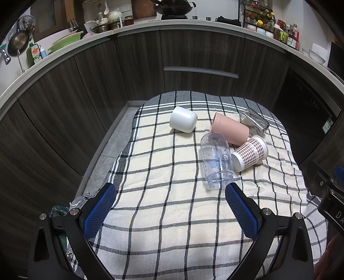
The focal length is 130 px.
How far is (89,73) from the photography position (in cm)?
63.4

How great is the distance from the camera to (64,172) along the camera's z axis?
556mm

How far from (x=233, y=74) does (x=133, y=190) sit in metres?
1.015

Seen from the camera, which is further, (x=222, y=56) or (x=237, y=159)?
(x=222, y=56)

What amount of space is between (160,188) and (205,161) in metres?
0.119

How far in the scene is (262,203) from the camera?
0.245m

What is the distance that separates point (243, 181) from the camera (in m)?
0.287

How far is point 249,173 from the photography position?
298 mm

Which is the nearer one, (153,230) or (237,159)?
(153,230)

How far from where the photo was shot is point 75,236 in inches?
1.62

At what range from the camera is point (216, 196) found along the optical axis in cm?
27.2

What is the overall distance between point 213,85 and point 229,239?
102.9 cm

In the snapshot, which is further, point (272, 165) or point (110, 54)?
point (110, 54)

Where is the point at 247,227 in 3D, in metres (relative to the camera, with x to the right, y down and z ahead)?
(0.050, 0.053, 0.063)

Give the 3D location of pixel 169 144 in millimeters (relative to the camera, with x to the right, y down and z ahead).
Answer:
(-1, -4, 367)

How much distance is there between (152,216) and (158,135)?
0.227 meters

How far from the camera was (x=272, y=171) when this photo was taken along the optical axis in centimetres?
29.2
